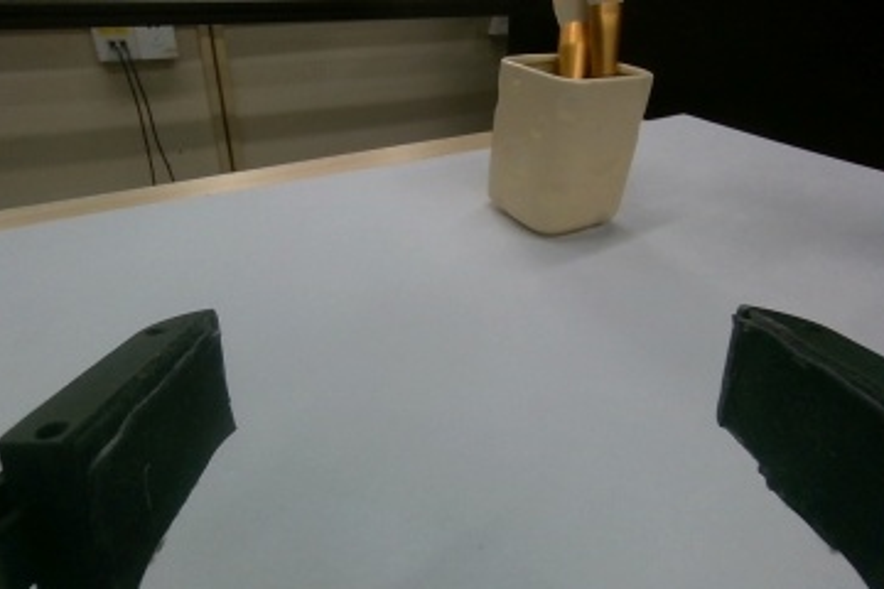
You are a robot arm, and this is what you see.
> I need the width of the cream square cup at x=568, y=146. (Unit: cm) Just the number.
9.6
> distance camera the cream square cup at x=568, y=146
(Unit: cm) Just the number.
34.0
